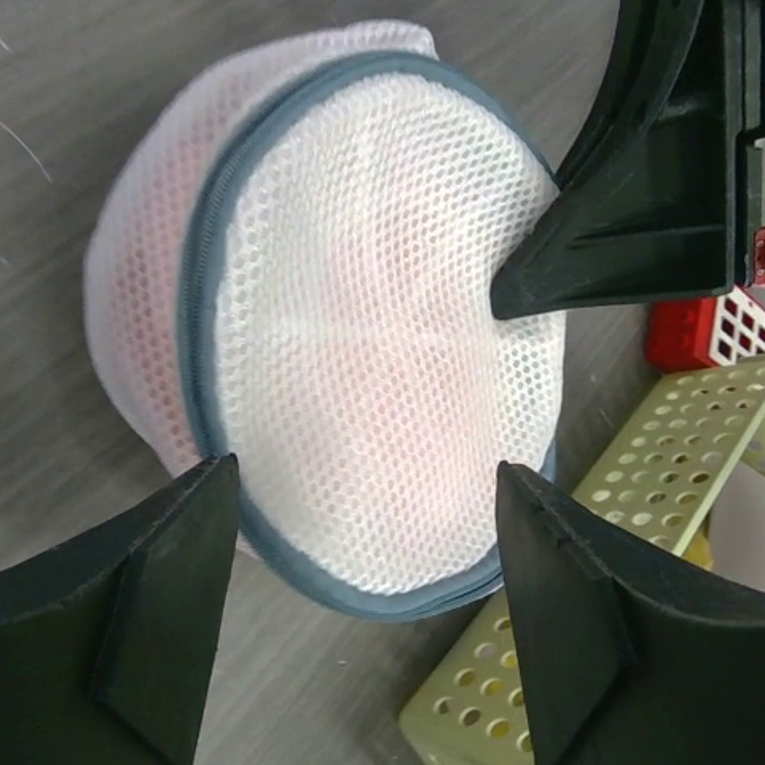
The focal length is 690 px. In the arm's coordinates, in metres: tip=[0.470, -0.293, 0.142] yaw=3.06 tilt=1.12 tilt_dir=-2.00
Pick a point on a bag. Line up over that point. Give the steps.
Bag: pixel (332, 195)
Spot straight below the gripper: (279, 471)
Gap right in the image ≈ 0.010 m
Gap up in the image ≈ 0.076 m
Image right, in the arm's axes = (cos(yaw), sin(yaw)) = (cos(3.06), sin(3.06)) = (-0.997, 0.082)
Image up, in the arm's axes = (-sin(yaw), cos(yaw)) = (-0.082, -0.997)
Move = gap right * image right + gap up * image up = 0.010 * (-0.997, 0.082) + 0.076 * (-0.082, -0.997) = (-0.016, -0.075) m
Goal = tip + move = (0.470, -0.293) + (-0.016, -0.075) = (0.454, -0.368) m
Distance to move = sqrt((-0.016)^2 + (-0.075)^2) = 0.077 m
Lined up before the move (within 0.02 m)? 0.077 >= 0.02, so no
